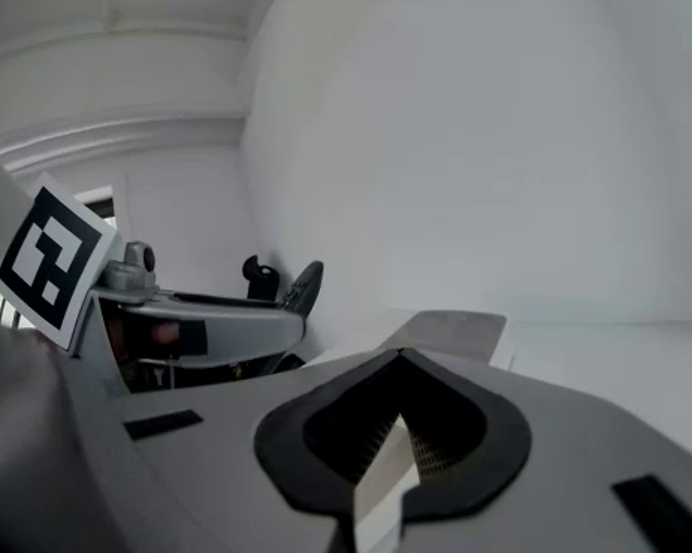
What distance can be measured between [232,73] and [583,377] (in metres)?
2.656

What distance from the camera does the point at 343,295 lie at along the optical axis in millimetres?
998

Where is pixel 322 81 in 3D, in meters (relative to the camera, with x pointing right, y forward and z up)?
(-0.126, 0.658, 0.699)

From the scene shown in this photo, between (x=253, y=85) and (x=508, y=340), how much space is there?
6.085 ft

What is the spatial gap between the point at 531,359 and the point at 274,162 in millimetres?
1369

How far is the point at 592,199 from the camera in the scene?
0.223 m

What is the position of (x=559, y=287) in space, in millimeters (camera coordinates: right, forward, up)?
(412, 323, -39)

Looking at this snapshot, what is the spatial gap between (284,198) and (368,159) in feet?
2.236

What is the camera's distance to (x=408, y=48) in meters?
0.373

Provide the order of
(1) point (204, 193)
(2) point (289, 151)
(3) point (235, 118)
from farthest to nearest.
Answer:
(1) point (204, 193)
(3) point (235, 118)
(2) point (289, 151)

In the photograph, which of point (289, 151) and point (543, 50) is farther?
point (289, 151)

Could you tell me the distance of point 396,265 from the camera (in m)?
0.672

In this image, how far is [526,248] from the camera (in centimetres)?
35.5

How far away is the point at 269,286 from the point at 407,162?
1.162 meters

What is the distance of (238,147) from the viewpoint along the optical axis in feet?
5.484

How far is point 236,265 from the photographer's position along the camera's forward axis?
1.744 metres

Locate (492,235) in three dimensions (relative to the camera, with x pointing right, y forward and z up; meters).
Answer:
(0.307, 0.405, 0.081)

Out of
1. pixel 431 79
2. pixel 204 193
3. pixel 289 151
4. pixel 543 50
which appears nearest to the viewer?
pixel 543 50

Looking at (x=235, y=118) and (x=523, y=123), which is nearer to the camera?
(x=523, y=123)

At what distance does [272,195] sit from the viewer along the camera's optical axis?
1297mm

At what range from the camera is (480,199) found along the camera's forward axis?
39.7cm

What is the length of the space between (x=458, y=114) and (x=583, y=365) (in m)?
0.546

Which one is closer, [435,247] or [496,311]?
[496,311]
